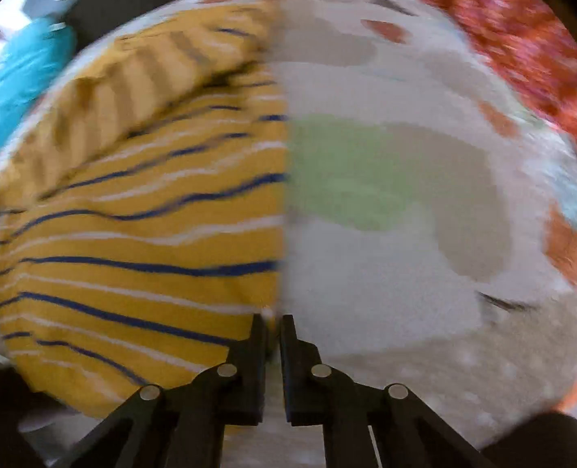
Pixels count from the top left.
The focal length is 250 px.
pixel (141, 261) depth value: 5.1 in
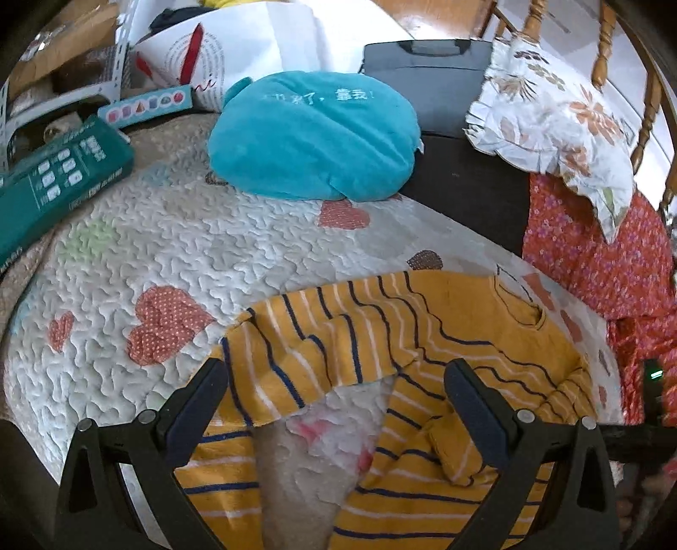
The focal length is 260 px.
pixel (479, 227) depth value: 20.8 in
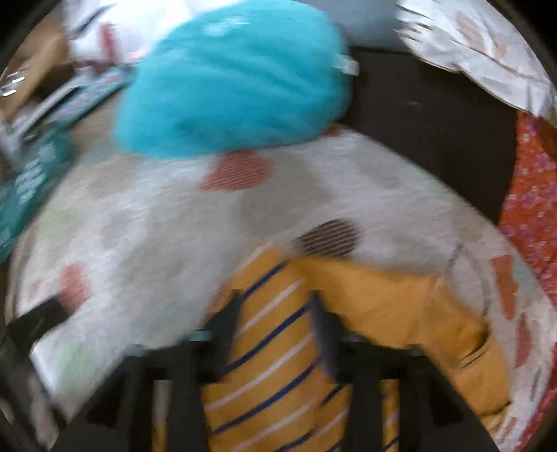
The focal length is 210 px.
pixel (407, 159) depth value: 11.4 in
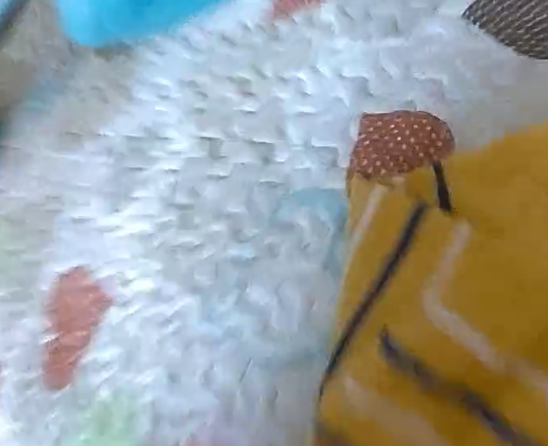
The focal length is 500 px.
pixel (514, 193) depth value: 7.2 in
